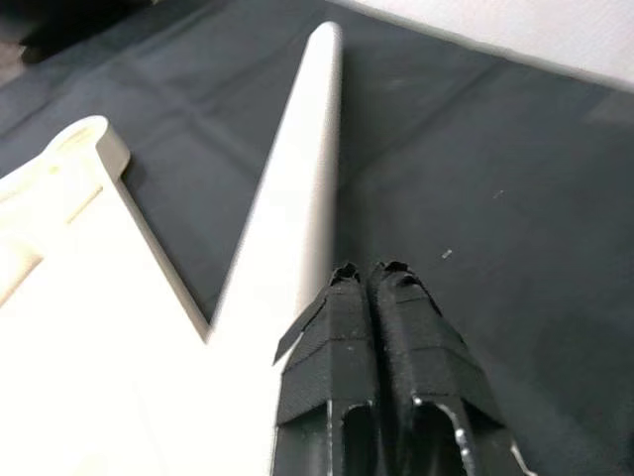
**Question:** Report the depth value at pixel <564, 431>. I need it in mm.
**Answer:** Around 141 millimeters.

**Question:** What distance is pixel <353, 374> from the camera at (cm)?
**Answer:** Around 6 centimeters.

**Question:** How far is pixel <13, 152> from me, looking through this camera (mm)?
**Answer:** Its depth is about 420 millimeters.

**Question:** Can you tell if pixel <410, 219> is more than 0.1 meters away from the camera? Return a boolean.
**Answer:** true

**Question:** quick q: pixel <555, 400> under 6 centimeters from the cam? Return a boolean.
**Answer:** false

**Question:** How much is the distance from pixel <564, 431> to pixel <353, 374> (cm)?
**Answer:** I'd say 12 centimeters.

